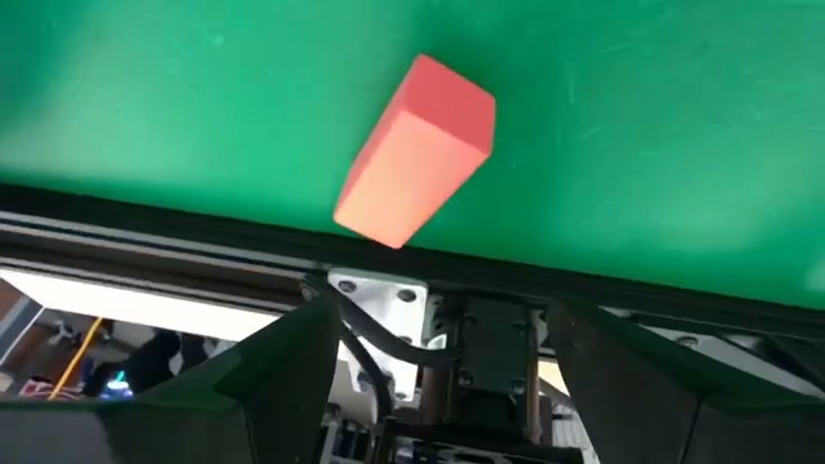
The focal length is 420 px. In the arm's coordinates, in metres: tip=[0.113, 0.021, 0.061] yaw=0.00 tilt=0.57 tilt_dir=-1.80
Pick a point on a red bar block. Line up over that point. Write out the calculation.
Red bar block: pixel (428, 147)
Going straight down, the gripper lands at: (467, 180)
Offset right in the picture ≈ -0.013 m
Offset up in the picture ≈ 0.013 m
Picture right, in the arm's axes = (cos(yaw), sin(yaw)) = (cos(0.00), sin(0.00)) = (1.000, 0.000)
Picture up, in the arm's axes = (-sin(yaw), cos(yaw)) = (0.000, 1.000)
Move = offset right × picture right + offset up × picture up = -0.013 × (1.000, 0.000) + 0.013 × (0.000, 1.000) = (-0.013, 0.013) m
New position = tip + move = (0.113, 0.021) + (-0.013, 0.013) = (0.100, 0.034) m
Distance to move = √((-0.013)² + 0.013²) = 0.018 m
Lined up already (within 0.02 m)? 0.018 < 0.02, so yes
